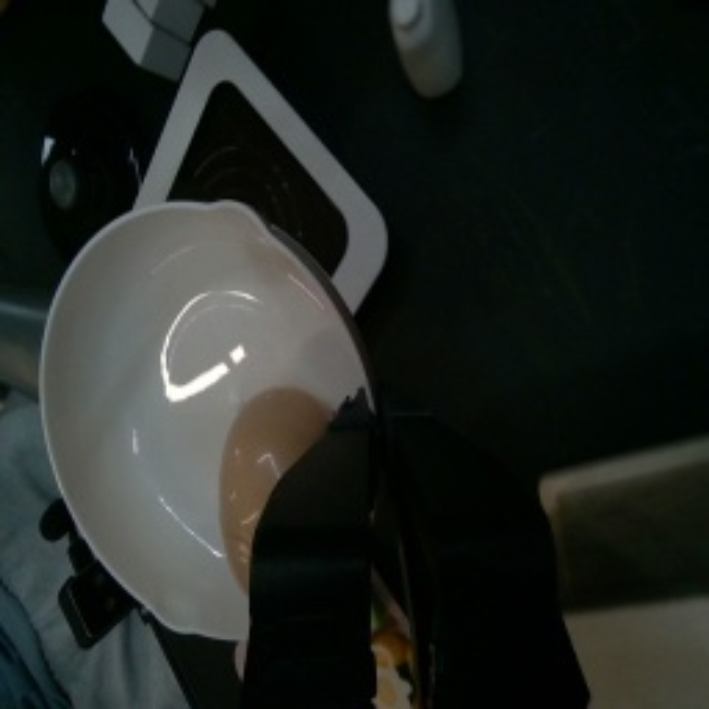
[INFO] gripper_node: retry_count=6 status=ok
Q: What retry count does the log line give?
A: 6 retries
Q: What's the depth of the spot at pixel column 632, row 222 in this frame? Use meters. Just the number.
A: 0.217
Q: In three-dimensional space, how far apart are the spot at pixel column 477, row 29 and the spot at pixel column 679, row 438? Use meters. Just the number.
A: 0.193
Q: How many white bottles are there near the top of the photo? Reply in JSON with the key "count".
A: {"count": 1}
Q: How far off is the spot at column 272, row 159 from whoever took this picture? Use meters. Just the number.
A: 0.258
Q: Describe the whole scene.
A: A black gripper is at a round, glossy white vessel with a brownish, shiny patch inside it, above a dark work surface. Behind it are a white-framed item with a dark panel, a shiny black object and a white bottle. Bluish-grey fabric shows at the lower left, and the lighting is dim.
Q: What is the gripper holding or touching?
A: The gripper is holding the rim of a white pan or bowl.
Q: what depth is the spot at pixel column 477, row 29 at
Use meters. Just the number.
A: 0.237
